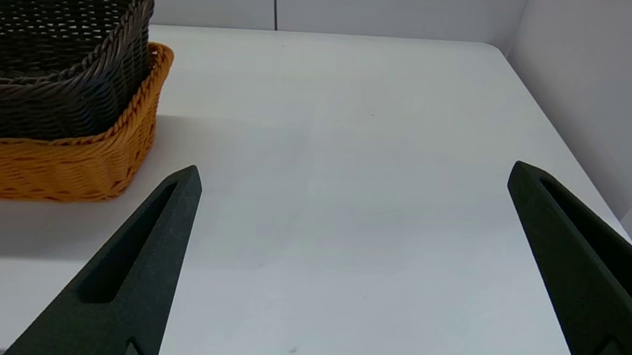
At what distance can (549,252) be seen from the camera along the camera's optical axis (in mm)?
102

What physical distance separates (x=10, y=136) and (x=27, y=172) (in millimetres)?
35

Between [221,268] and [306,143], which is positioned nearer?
[221,268]

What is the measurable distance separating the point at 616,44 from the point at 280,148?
40.3cm

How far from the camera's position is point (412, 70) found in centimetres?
62.5

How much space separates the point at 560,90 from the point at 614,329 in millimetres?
589

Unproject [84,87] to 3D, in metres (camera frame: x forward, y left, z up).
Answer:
(0.298, 0.170, 0.066)

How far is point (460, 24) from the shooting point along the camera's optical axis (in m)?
0.704

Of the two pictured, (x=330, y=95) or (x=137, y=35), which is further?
(x=330, y=95)

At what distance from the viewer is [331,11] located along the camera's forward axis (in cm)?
69.7

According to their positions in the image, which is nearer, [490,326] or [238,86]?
[490,326]

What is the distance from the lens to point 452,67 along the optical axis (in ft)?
2.091

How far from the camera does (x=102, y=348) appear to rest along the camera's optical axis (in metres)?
0.067

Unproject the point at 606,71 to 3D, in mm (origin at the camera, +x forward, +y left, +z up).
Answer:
(479, -344, 125)

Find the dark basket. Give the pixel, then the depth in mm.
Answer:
(27, 60), 509 mm

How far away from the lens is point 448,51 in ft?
2.250

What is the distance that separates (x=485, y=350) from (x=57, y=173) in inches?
14.40

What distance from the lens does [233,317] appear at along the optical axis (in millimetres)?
290
